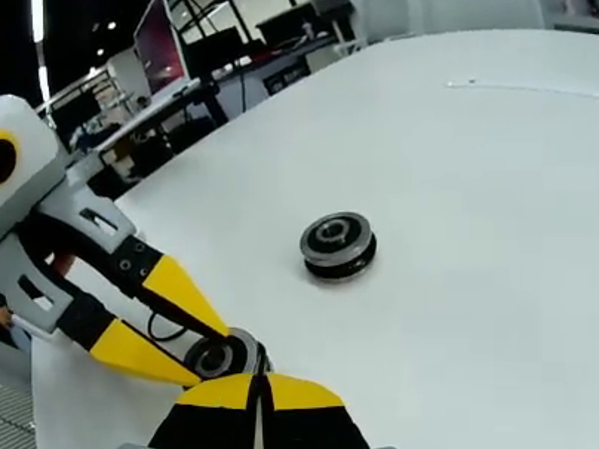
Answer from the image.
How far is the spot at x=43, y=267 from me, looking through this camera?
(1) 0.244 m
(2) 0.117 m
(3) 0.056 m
(2) 0.117 m

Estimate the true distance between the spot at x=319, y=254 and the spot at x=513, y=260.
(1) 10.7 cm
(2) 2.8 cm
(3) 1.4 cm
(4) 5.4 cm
(1) 10.7 cm

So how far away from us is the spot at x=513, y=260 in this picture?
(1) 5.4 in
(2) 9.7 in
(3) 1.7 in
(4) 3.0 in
(1) 5.4 in

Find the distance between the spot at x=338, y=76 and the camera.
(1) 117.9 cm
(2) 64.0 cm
(2) 64.0 cm

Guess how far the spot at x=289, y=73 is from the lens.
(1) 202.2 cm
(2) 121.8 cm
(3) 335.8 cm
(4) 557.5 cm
(1) 202.2 cm

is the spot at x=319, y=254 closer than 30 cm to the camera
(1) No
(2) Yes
(2) Yes

